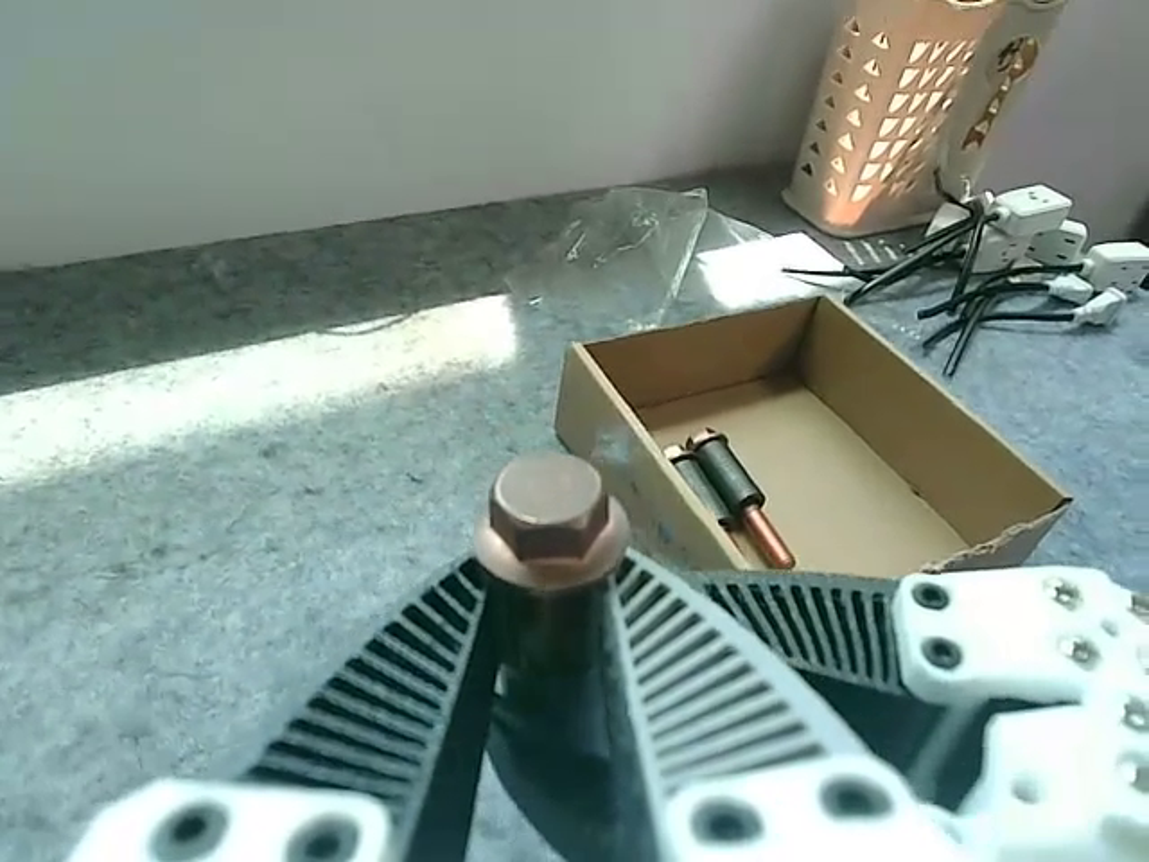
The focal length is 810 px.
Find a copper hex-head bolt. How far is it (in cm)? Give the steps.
Location: (552, 530)
Edge pixels: (489, 502), (625, 547)
Size in pixels = sqrt((625 - 489)^2 + (547 - 502)^2) = 143 px
True size ≈ 2.0 cm
Distance = focal length * true size / size in pixels = 810 * 2.0 / 143 = 11.3 cm
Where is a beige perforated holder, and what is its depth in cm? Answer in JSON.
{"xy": [923, 76], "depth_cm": 52.3}
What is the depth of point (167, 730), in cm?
25.6
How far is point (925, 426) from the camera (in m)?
0.37
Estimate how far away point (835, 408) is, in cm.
42.1
